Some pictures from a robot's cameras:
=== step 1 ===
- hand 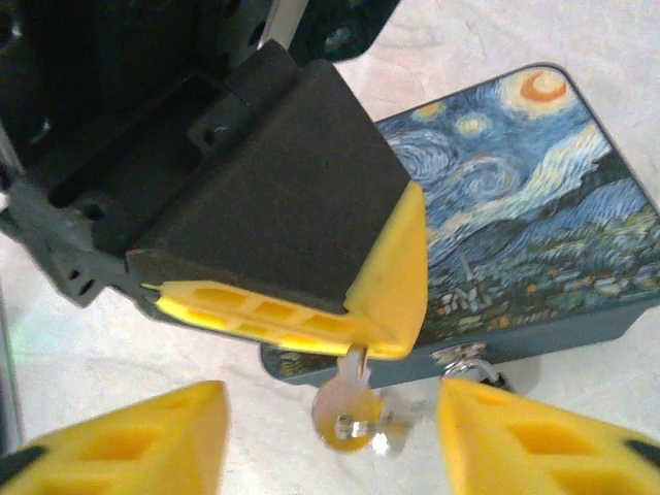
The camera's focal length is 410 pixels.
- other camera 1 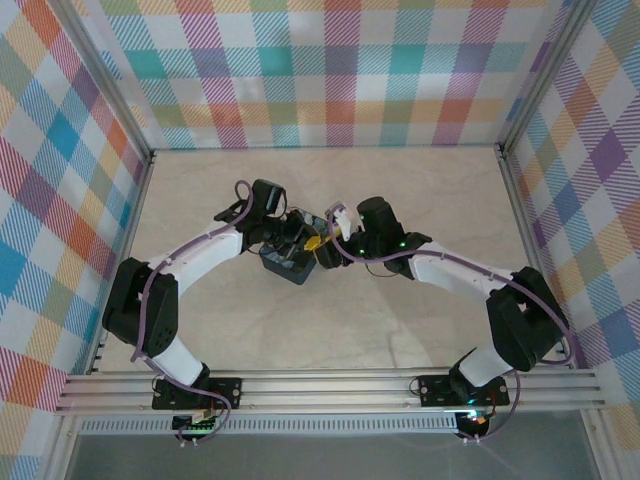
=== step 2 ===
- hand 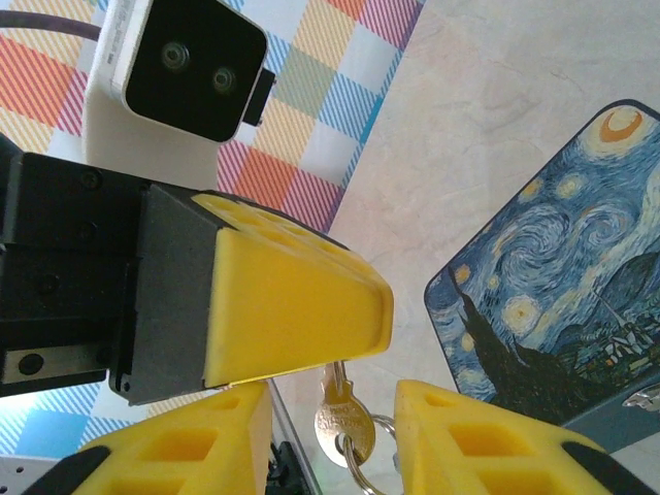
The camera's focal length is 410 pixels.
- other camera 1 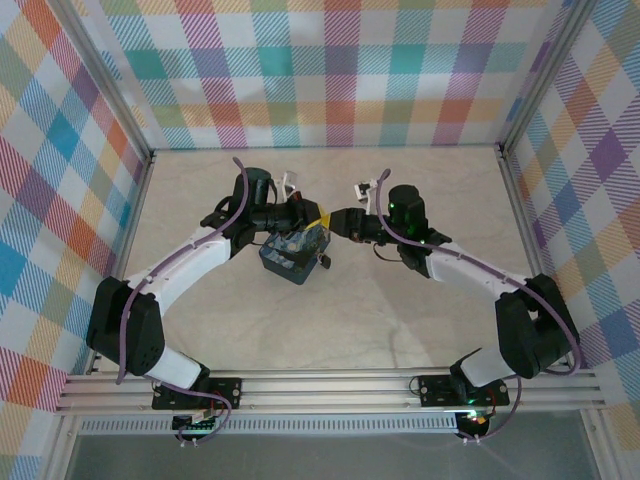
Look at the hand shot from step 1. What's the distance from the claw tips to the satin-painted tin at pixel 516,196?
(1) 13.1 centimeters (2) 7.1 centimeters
1
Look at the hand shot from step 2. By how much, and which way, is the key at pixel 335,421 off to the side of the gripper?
0.1 centimeters to the right
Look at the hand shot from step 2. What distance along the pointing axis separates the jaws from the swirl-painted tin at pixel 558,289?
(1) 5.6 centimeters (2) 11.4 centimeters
2
